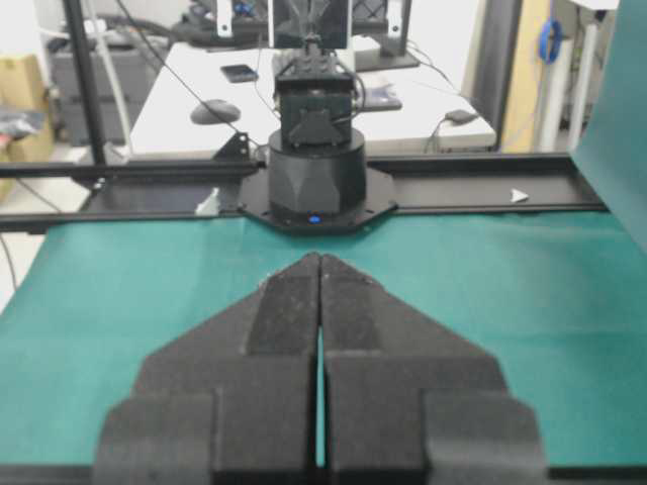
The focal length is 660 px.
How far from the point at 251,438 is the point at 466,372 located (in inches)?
1.24

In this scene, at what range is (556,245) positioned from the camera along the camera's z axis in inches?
29.84

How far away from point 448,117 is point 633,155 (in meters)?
0.499

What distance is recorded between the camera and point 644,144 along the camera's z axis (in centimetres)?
66.4

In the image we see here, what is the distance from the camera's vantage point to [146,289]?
68.1 centimetres

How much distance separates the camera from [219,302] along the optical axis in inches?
25.94

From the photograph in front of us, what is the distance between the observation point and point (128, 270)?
0.714 metres

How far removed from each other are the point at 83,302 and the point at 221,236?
18.1 cm

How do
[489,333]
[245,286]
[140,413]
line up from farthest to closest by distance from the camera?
[245,286]
[489,333]
[140,413]

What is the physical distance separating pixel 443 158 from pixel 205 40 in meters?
0.954

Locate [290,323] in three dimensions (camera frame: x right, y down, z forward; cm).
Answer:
(-0.5, 1.2, 10.8)

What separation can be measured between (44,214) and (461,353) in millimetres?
818

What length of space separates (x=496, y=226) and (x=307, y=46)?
0.309 m

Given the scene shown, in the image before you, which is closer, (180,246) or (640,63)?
(640,63)

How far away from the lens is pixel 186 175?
93.4 cm

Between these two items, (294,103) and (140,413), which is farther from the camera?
(294,103)

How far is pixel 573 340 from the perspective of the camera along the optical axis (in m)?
0.606

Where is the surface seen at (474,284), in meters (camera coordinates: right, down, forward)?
(0.163, 0.034, 0.689)

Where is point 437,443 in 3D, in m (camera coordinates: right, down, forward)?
(0.014, 0.023, 0.079)

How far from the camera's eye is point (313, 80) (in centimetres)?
71.4

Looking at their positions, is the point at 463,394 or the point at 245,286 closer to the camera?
the point at 463,394

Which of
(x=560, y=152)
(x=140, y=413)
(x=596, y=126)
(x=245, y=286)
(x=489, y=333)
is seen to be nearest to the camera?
(x=140, y=413)

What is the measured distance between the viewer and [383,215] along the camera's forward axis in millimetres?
804
